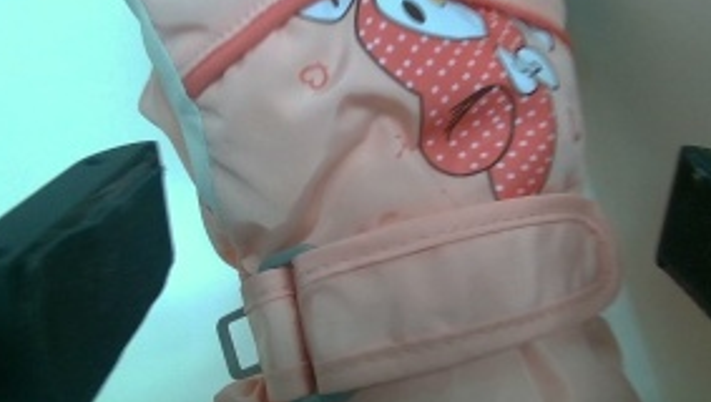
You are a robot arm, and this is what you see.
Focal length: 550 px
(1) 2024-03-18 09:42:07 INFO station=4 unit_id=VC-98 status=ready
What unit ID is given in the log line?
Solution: VC-98
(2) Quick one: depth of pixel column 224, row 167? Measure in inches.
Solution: 3.6 inches
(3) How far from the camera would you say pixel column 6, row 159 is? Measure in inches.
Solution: 7.4 inches
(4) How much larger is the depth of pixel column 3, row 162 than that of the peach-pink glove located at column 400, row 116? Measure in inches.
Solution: 3.7 inches
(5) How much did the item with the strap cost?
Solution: I can't tell its price from the photo.
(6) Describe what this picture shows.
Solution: A close-up of a peach-pink padded fabric item, likely a glove, with a strap and a red polka-dot cartoon print, sits between two dark gripper jaws.
